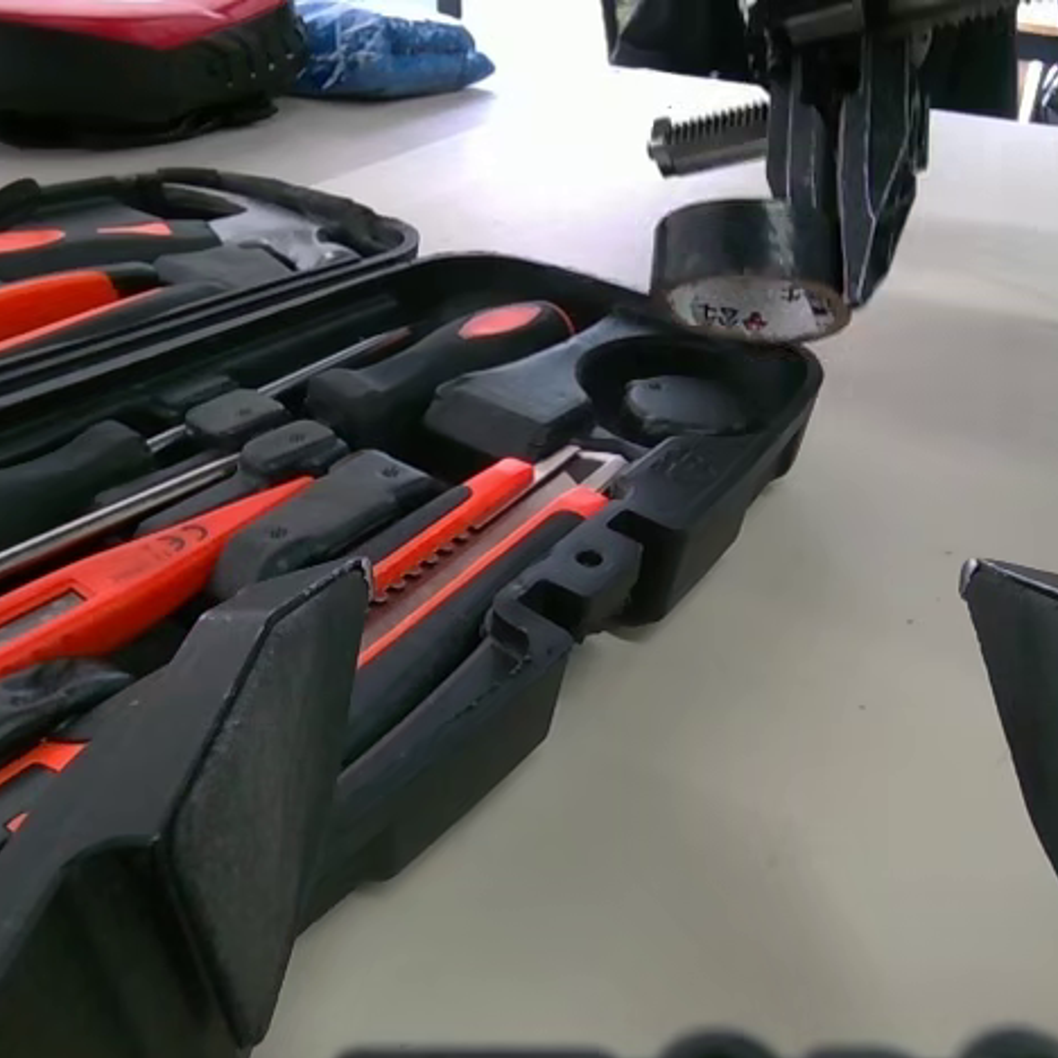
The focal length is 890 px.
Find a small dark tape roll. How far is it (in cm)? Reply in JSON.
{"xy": [747, 270], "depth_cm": 19.6}
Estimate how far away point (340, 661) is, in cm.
9.6
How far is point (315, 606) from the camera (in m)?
0.087
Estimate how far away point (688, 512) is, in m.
0.171
